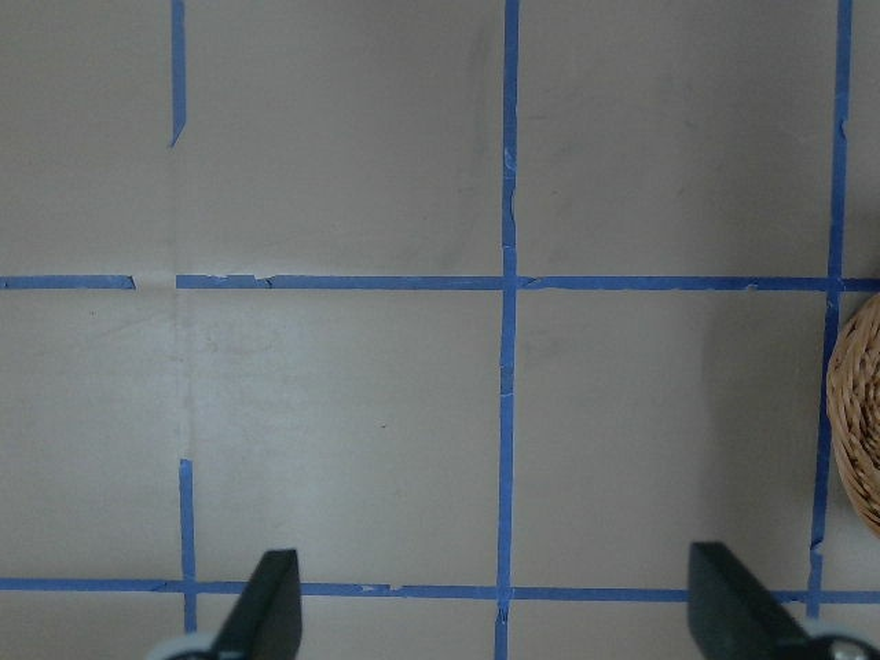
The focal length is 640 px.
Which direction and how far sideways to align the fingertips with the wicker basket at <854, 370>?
Right by 24.5 cm
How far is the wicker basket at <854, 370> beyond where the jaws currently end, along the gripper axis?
About 24.5 cm
